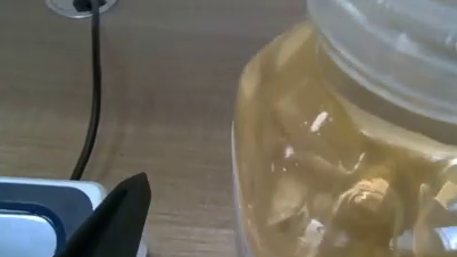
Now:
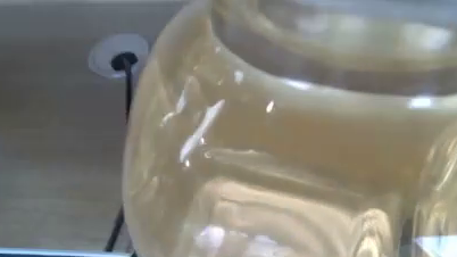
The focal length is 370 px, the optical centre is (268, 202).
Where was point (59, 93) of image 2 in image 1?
[10, 31]
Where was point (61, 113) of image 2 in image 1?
[12, 51]
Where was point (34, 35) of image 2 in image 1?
out of view
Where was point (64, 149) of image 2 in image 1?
[14, 90]
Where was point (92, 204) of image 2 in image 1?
[48, 151]
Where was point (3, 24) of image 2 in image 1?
out of view
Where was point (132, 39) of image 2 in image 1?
out of view
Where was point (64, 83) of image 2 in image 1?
[16, 20]
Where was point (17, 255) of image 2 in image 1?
out of view
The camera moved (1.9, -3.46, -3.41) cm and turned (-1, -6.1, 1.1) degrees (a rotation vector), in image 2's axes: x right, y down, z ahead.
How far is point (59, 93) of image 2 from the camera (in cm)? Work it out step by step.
Same point in image 1: (10, 31)
Lens distortion: too large to triangulate
Estimated depth: about 33.0 cm
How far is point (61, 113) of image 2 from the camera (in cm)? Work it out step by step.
Same point in image 1: (12, 51)
Lens distortion: too large to triangulate
Estimated depth: about 31.9 cm
